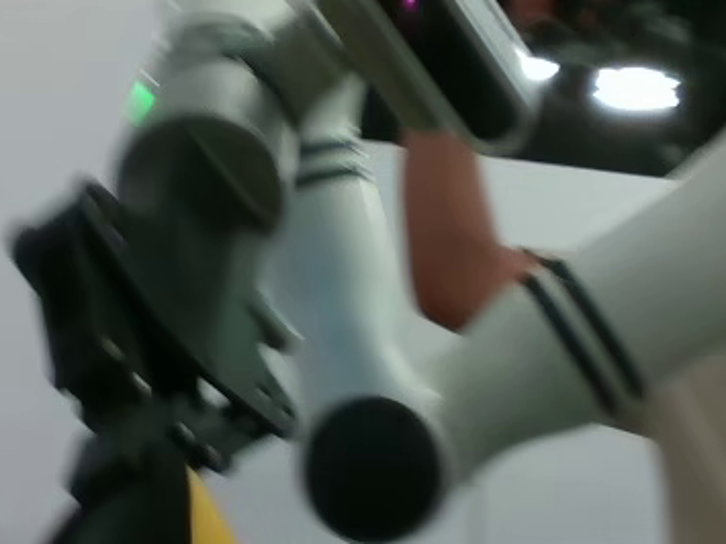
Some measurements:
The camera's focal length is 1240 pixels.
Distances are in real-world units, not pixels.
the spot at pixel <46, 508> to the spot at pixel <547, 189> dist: 37.7 inches.
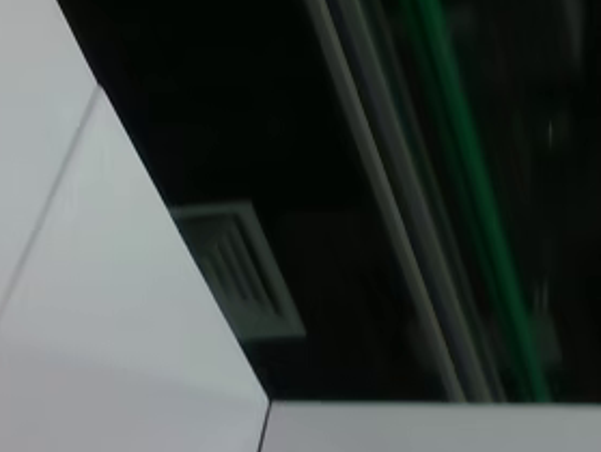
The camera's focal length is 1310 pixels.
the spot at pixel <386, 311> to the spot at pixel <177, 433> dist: 81.9 inches.
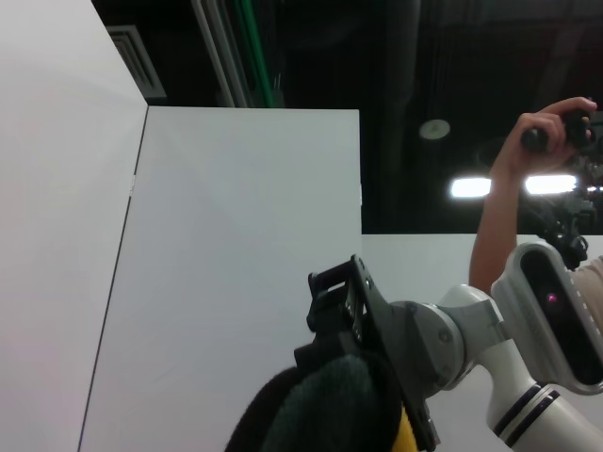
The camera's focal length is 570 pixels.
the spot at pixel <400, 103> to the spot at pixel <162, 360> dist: 105.7 inches.
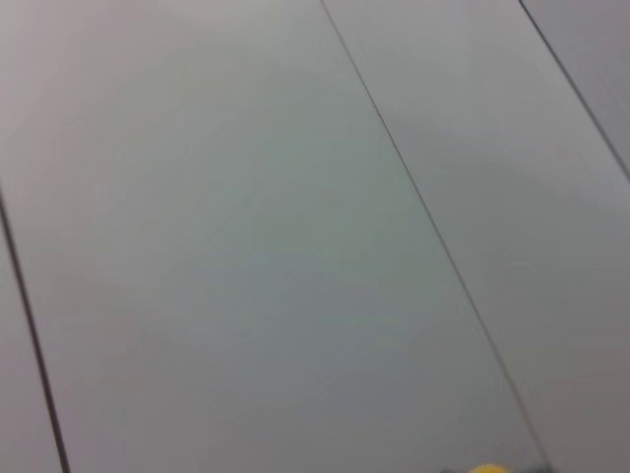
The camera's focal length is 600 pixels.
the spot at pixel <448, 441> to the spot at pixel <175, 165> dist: 11.1 inches.
